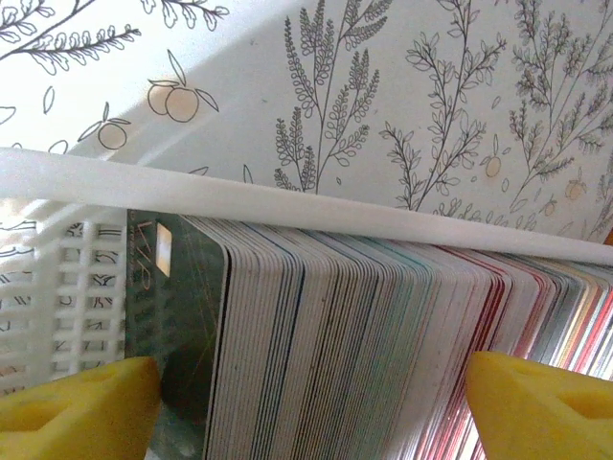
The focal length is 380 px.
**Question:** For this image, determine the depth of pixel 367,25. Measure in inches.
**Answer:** 4.7

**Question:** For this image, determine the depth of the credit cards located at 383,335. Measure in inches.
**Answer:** 3.4

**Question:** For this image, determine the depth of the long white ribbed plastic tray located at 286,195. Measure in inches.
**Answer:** 3.2

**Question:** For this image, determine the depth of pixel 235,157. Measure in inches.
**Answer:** 4.5

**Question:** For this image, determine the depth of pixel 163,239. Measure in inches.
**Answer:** 3.4

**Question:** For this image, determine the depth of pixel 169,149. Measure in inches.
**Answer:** 4.2

